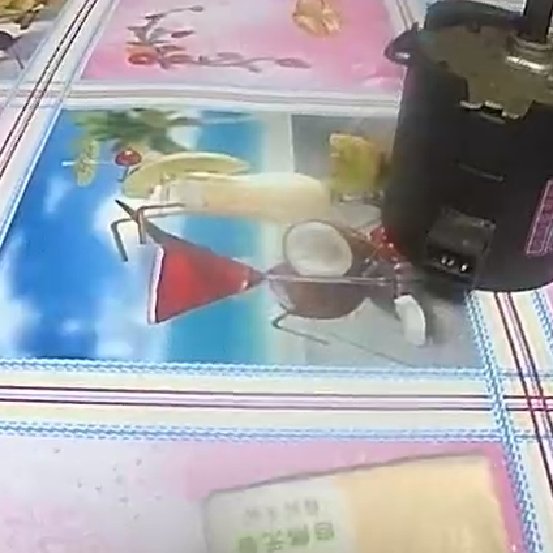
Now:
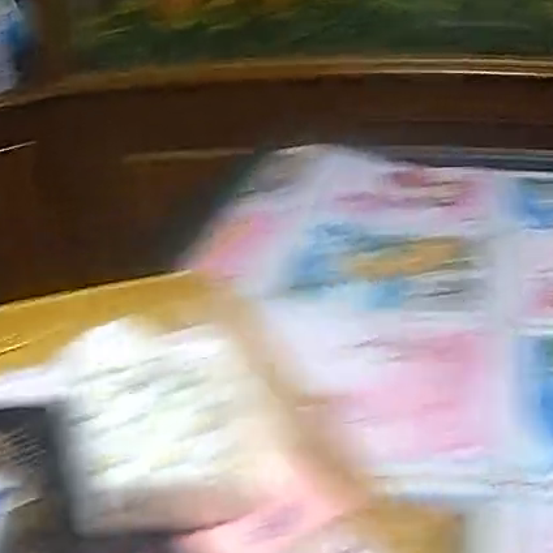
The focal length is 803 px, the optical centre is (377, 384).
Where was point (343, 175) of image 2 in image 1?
out of view
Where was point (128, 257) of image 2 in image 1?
out of view
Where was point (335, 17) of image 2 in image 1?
out of view
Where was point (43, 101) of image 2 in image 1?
out of view
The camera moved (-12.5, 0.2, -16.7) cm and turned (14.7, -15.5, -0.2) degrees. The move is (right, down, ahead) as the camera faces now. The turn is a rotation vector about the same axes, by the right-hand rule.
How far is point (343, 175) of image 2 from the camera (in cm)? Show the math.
Same point in image 1: out of view, so can't triangulate
Estimated depth ≈ 68.2 cm
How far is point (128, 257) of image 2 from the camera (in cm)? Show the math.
Same point in image 1: out of view, so can't triangulate
Estimated depth ≈ 156.0 cm
